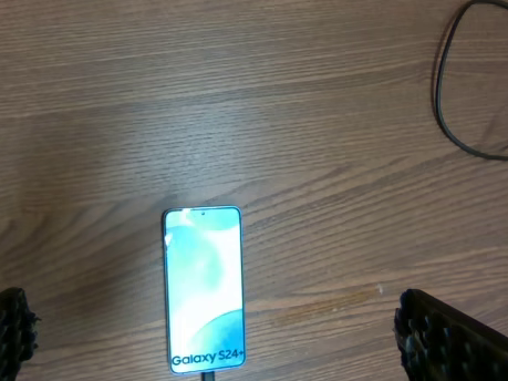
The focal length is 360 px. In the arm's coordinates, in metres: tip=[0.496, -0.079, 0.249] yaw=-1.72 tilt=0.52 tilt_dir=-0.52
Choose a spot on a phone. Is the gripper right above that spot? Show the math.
Phone: pixel (201, 232)
Going straight down, the gripper lands at: (149, 223)
Offset right in the image ≈ 0.049 m
Offset up in the image ≈ -0.008 m
Image right, in the arm's axes = (cos(yaw), sin(yaw)) = (cos(-1.72), sin(-1.72)) = (-0.149, -0.989)
Image up, in the arm's axes = (-sin(yaw), cos(yaw)) = (0.989, -0.149)
Move = offset right × image right + offset up × image up = 0.049 × (-0.149, -0.989) + (-0.008) × (0.989, -0.149) = (-0.015, -0.047) m
Target = tip + move = (0.496, -0.079) + (-0.015, -0.047) = (0.481, -0.126) m
Distance to move = √((-0.015)² + (-0.047)²) = 0.049 m
Lined up (within 0.02 m)? 0.049 ≥ 0.02, so no
